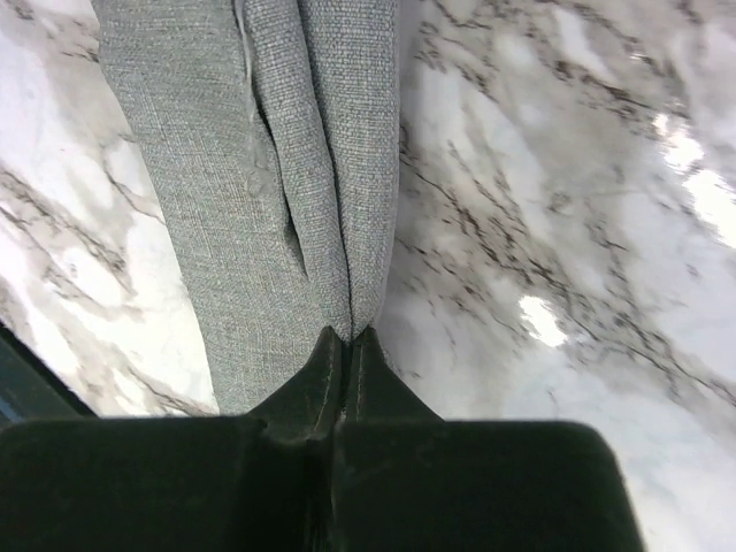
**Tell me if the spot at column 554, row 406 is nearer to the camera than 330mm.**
Yes

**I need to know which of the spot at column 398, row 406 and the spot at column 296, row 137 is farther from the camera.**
The spot at column 296, row 137

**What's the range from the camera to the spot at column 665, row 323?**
128mm

